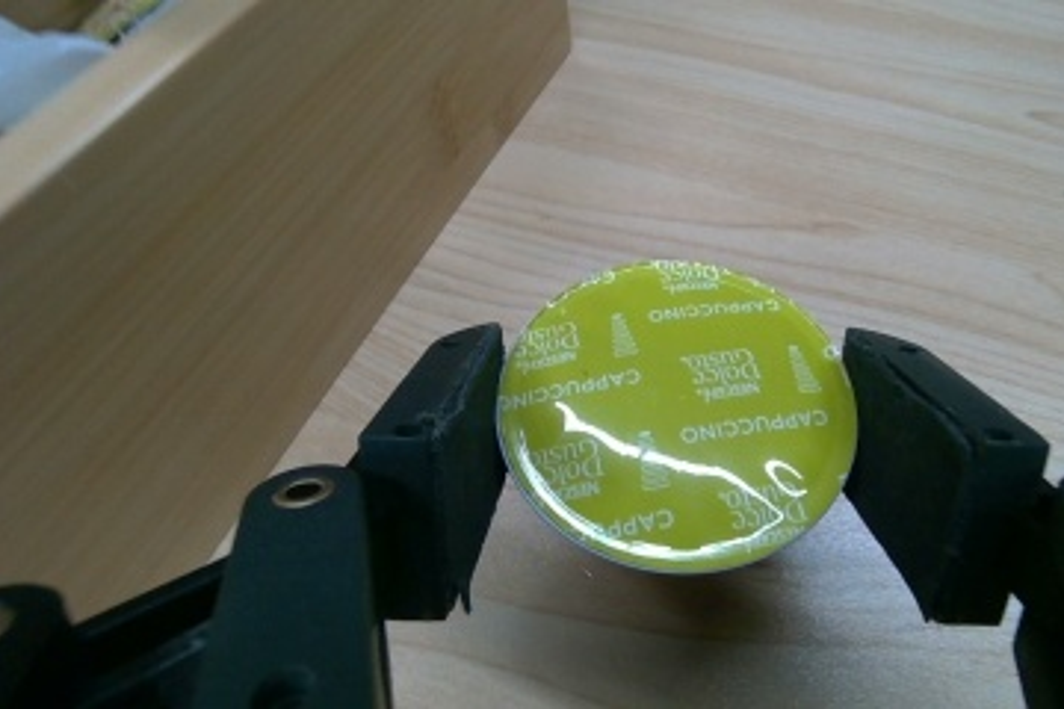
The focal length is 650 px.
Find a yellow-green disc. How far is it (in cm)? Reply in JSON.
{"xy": [678, 406], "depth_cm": 8.6}
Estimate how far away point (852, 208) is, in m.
0.173
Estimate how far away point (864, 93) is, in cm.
19.8
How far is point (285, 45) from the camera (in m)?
0.111
